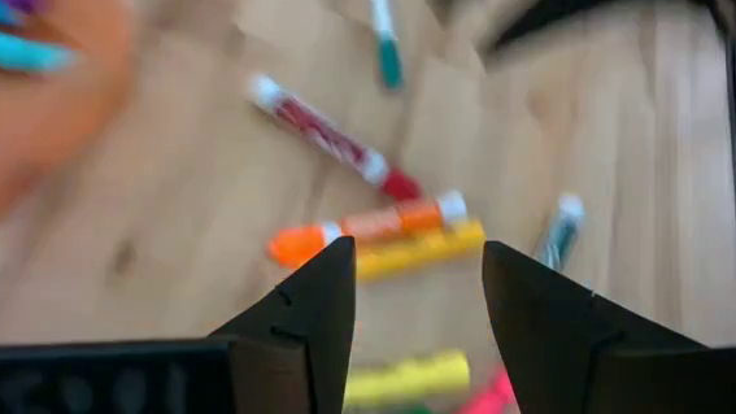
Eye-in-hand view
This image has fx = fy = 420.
After swapping the pink marker seen at (277, 101) with the yellow marker seen at (416, 379), is the pink marker seen at (277, 101) on the right or left side of the yellow marker seen at (416, 379), as seen by the camera?
right
Suppose a half-photo thumbnail must include the part of the orange bin seen at (38, 114). Which half, right or left, should it show?
left
If you index the photo as a matrix with rows counted from the top, does the yellow marker seen at (416, 379) sit in an earlier row than the green Expo marker seen at (380, 16)?
no
Which side of the yellow marker seen at (416, 379) is the inner side, facing the pink marker seen at (277, 101), in the image, right or left?
left
